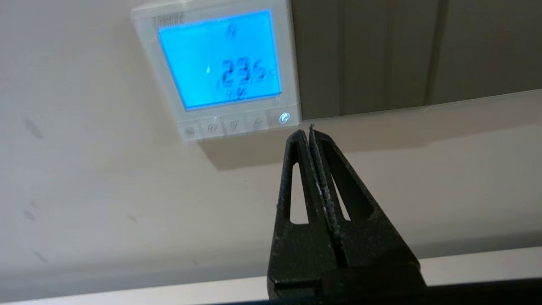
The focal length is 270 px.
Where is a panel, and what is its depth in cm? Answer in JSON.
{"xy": [218, 64], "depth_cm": 16.1}
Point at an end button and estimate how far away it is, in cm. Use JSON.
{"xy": [284, 117], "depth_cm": 18.2}
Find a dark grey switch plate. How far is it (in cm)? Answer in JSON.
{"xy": [381, 54], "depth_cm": 16.5}
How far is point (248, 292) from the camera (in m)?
0.284
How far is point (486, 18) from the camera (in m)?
0.154
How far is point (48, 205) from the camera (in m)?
0.250
